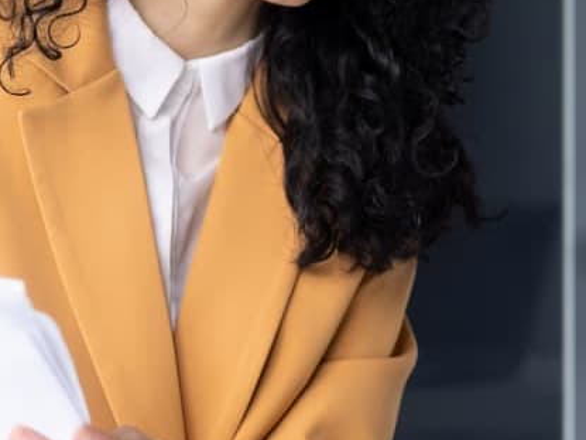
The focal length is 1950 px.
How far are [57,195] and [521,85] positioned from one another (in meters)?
1.63

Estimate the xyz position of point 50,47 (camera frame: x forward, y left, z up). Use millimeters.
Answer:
(1755, 218, 155)

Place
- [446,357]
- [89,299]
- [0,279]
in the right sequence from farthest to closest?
1. [446,357]
2. [89,299]
3. [0,279]

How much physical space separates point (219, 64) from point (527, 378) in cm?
151

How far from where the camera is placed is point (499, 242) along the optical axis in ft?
10.6

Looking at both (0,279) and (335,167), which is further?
(335,167)

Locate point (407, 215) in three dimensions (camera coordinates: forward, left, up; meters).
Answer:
(1.88, -0.11, 0.00)

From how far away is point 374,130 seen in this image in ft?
6.33

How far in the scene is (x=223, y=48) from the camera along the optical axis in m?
1.91

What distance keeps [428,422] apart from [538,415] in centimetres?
18

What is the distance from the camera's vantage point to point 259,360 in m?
1.73

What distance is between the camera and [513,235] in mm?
3214

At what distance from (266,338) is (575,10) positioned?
5.37 ft

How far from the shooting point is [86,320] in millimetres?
1692

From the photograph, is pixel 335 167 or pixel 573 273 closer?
pixel 335 167

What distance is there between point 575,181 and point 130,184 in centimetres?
164

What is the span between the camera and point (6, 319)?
1.11 m

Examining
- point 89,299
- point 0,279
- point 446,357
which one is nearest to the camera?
point 0,279

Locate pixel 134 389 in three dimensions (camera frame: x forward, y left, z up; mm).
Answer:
(1698, 136, -146)

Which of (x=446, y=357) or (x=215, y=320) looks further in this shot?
(x=446, y=357)

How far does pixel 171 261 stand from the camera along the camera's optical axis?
1.81 metres

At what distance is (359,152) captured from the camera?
190 centimetres

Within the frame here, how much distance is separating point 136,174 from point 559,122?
5.27ft
